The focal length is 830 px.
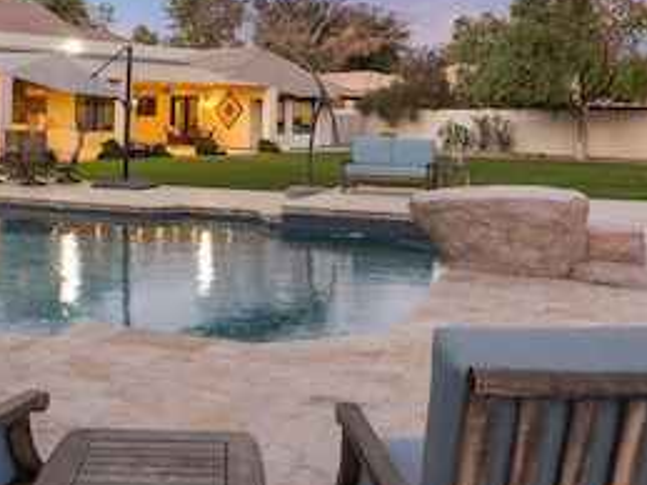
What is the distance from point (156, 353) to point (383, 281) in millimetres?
4273

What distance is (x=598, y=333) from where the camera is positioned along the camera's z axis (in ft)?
5.64

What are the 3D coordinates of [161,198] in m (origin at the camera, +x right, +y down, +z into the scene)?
(-2.62, -0.70, 13.12)

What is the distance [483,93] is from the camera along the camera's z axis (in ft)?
99.9

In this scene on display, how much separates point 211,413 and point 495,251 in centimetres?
490

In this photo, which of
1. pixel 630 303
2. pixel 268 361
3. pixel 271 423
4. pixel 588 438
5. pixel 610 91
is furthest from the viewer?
pixel 610 91

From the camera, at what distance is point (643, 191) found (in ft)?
58.3

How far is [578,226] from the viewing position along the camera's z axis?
322 inches

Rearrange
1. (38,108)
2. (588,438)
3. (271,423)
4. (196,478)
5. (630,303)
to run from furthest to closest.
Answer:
(38,108) → (630,303) → (271,423) → (196,478) → (588,438)

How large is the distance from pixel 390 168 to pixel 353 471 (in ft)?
38.6

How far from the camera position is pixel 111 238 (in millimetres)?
10786

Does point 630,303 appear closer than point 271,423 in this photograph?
No

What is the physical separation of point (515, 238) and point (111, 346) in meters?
4.48

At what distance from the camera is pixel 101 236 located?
35.9 ft

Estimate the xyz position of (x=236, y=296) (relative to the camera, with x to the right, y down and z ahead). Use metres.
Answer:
(-0.86, 0.50, 8.05)

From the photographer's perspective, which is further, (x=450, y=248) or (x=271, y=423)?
(x=450, y=248)

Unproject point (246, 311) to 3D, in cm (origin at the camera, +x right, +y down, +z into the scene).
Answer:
(-71, 60, 752)

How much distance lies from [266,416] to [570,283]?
15.4 feet

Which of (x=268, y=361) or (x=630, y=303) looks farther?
(x=630, y=303)

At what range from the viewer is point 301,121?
3218cm

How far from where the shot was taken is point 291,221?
1194 cm

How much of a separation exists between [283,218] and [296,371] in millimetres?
7207

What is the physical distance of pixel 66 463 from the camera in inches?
80.8
